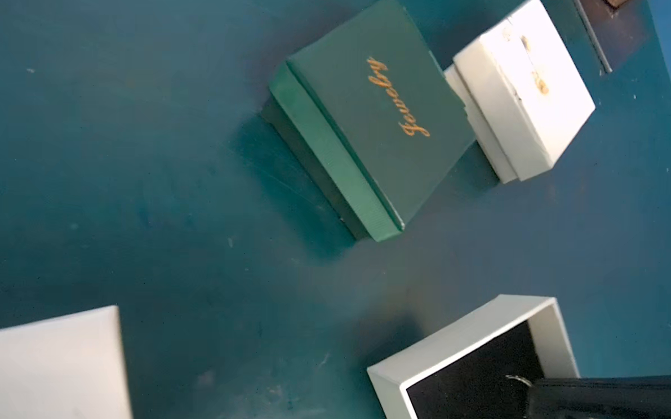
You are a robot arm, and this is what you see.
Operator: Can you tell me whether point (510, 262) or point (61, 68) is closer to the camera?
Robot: Looks like point (61, 68).
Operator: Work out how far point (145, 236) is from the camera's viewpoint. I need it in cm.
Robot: Close to 14.1 centimeters.
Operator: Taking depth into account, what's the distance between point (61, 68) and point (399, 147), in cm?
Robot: approx 14.1 centimeters
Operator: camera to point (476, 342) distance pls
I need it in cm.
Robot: I'd say 17.6 centimeters.
